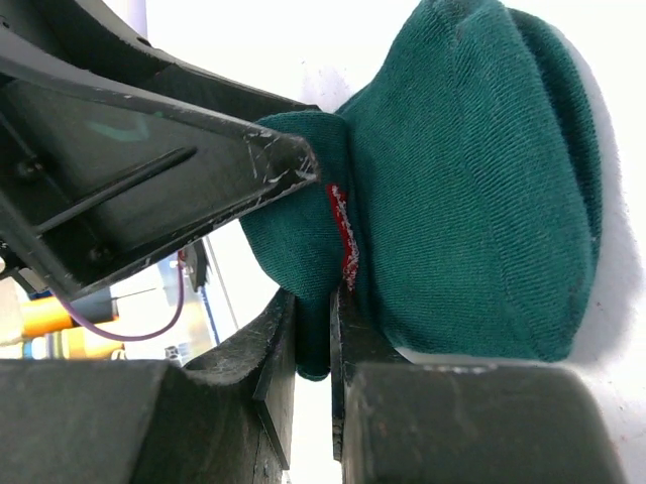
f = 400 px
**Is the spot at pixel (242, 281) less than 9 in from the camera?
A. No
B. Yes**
A

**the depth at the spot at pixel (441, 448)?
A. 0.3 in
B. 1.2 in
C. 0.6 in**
B

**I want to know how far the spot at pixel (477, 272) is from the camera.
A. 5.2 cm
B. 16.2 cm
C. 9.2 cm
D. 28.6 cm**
C

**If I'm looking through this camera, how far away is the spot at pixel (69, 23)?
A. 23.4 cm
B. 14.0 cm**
B

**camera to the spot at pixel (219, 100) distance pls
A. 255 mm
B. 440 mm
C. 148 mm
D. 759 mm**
C

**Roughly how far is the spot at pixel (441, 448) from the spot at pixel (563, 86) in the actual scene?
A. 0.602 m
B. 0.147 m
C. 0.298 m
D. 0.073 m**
D

